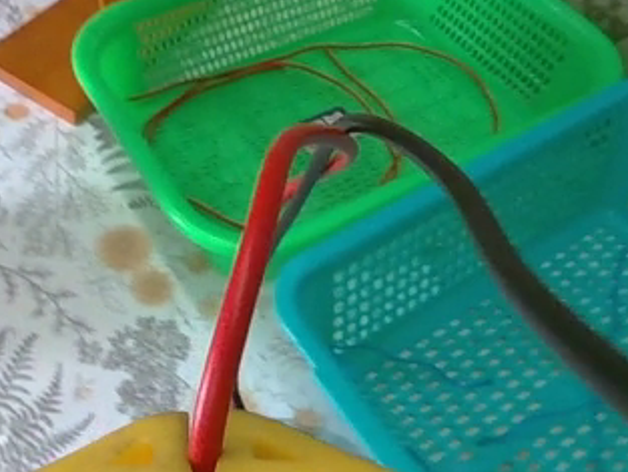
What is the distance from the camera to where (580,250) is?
2.046ft

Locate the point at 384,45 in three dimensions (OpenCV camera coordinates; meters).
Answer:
(0.065, -0.178, 0.737)

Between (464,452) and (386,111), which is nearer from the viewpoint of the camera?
(464,452)

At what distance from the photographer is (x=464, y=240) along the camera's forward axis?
0.549m

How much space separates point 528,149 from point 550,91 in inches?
6.04

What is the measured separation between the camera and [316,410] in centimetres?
52.3

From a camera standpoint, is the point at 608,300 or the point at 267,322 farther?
the point at 608,300

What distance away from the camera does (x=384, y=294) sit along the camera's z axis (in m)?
0.525

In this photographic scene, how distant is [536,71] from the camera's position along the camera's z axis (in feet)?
2.227

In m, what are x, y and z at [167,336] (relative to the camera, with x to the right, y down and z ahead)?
(-0.101, 0.069, 0.540)

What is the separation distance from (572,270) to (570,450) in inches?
5.53

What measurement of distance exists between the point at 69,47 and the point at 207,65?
129 millimetres

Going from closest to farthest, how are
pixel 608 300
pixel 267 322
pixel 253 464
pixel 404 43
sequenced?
pixel 253 464 < pixel 267 322 < pixel 608 300 < pixel 404 43

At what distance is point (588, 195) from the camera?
0.626 meters

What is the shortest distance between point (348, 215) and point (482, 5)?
30.4cm

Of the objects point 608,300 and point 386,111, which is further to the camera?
point 386,111

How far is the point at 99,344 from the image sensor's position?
528mm

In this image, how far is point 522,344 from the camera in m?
0.569

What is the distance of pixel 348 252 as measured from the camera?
1.553 ft

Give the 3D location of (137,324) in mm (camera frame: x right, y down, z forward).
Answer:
(-123, 61, 542)

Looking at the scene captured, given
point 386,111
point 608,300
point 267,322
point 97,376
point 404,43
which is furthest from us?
point 404,43

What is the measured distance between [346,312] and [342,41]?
32.2 cm

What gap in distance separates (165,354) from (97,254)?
9.7 cm
